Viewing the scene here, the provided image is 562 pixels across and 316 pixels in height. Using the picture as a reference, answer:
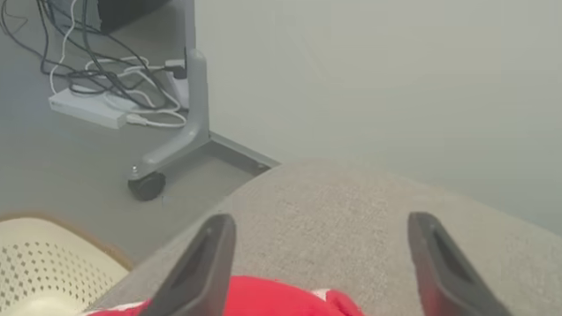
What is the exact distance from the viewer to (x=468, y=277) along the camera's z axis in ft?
0.246

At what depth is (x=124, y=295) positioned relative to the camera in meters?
0.250

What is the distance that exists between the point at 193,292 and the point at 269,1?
0.675 meters

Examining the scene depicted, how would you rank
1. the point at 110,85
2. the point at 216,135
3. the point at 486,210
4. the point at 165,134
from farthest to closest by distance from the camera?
the point at 110,85
the point at 165,134
the point at 216,135
the point at 486,210

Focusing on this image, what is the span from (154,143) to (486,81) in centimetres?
72.1

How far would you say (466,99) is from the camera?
22.78 inches

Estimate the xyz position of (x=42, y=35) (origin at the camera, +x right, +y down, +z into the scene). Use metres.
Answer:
(-0.727, -0.373, 1.438)

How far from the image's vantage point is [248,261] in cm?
26.4

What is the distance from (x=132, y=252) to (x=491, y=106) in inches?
23.40

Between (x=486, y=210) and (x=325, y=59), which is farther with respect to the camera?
(x=325, y=59)

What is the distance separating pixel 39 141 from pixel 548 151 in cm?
98.1

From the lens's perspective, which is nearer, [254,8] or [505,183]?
[505,183]

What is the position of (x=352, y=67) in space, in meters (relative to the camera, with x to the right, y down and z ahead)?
(0.107, -0.136, 0.662)

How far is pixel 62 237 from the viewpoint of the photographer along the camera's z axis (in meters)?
0.588

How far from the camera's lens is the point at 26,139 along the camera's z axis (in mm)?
997

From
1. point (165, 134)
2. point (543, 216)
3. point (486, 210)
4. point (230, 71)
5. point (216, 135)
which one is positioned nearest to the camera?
point (486, 210)

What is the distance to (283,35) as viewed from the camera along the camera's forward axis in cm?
71.3

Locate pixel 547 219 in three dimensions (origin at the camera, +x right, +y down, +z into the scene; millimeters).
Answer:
(379, 86, 576)

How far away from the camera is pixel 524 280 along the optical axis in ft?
0.823

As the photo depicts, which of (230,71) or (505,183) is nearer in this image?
(505,183)

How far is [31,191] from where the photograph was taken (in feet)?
2.821

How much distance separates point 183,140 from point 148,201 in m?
0.137

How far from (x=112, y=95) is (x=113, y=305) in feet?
3.245
